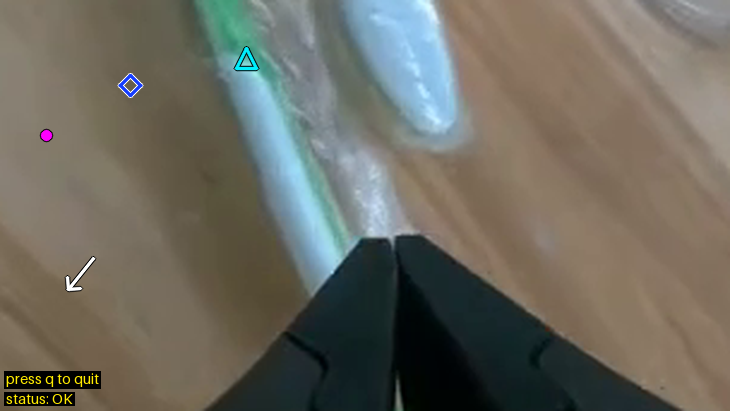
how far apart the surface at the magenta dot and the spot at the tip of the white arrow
0.025 metres

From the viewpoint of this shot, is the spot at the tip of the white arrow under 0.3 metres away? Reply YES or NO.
YES

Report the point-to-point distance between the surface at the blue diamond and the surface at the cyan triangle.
0.020 metres

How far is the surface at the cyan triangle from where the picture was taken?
0.131 metres

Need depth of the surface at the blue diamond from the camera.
0.130 metres

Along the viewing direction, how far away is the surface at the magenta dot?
0.126 metres

